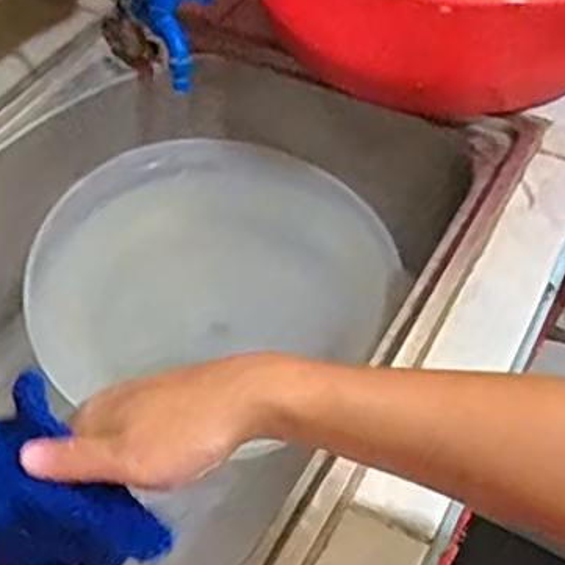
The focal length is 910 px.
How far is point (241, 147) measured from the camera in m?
0.942

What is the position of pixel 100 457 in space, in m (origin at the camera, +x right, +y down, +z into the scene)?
(-0.082, 0.079, 0.402)

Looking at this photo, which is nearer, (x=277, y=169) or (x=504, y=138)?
(x=504, y=138)

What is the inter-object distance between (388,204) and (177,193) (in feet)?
0.688

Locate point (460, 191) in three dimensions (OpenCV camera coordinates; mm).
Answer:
(156, -79, 811)

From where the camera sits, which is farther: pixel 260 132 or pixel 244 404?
pixel 260 132

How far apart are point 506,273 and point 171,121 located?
1.336 ft

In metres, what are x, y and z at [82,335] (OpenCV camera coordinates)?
(-0.186, 0.050, 0.836)

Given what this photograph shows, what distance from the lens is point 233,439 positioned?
39.9cm

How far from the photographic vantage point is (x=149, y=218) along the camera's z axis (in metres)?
0.905

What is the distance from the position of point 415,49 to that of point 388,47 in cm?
2.2

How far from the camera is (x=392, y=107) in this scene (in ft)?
2.819

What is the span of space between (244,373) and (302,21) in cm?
49.3

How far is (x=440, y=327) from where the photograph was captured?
66.7 cm

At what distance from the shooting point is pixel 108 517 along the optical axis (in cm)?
42.6

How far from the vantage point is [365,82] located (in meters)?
0.844

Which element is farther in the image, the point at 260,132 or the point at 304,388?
the point at 260,132

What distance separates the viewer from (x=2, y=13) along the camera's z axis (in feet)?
3.095

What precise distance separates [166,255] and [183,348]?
94 mm

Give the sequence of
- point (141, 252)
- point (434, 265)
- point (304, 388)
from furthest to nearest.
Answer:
point (141, 252) → point (434, 265) → point (304, 388)

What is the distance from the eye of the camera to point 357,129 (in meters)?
0.869

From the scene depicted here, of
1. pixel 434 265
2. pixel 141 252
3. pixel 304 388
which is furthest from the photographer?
pixel 141 252

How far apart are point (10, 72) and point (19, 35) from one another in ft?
0.361
